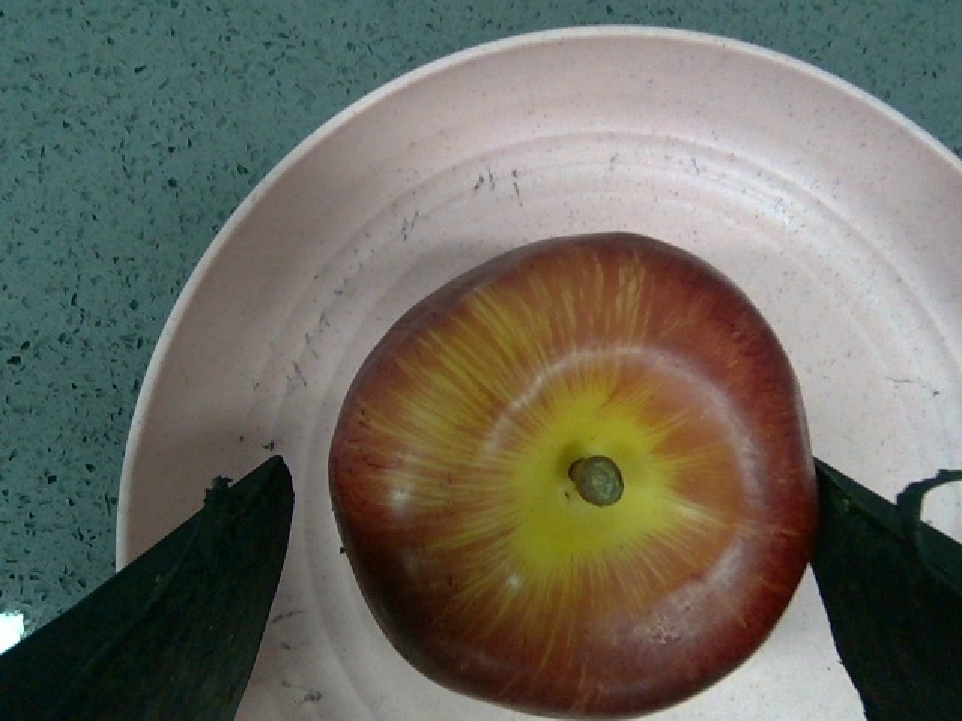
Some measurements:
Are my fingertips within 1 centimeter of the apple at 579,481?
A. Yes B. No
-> B
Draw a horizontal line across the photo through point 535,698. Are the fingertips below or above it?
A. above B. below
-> A
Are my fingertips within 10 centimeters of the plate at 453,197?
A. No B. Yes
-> B
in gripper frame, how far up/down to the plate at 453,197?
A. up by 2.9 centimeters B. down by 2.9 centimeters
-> A
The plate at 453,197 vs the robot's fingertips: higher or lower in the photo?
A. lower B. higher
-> B
